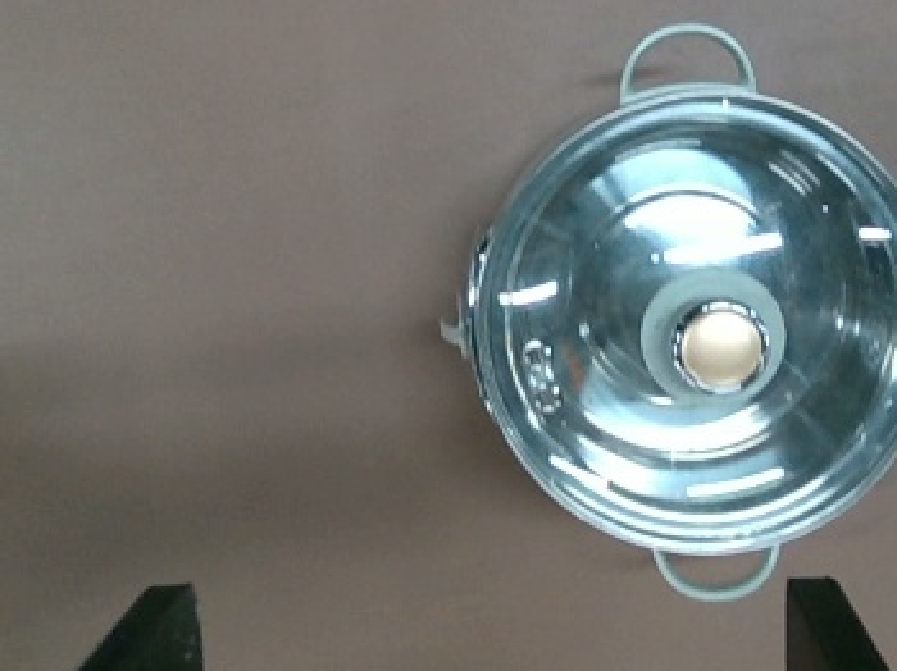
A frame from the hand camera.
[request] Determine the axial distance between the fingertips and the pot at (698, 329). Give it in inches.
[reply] 11.9 in forward.
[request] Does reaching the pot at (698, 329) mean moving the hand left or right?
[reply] The answer is right.
